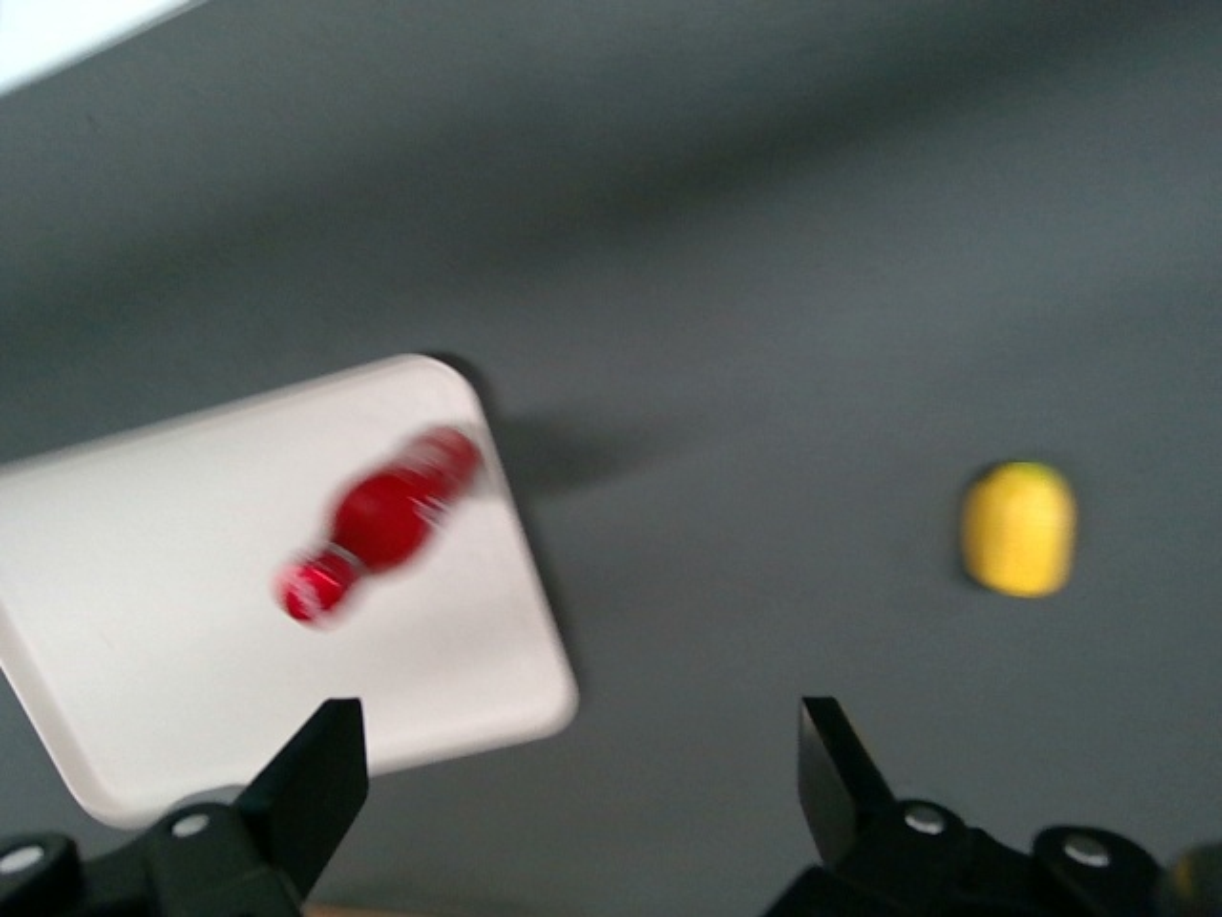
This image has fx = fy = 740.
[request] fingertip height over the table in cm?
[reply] 31
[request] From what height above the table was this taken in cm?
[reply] 44
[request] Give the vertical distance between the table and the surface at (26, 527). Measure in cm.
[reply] 0
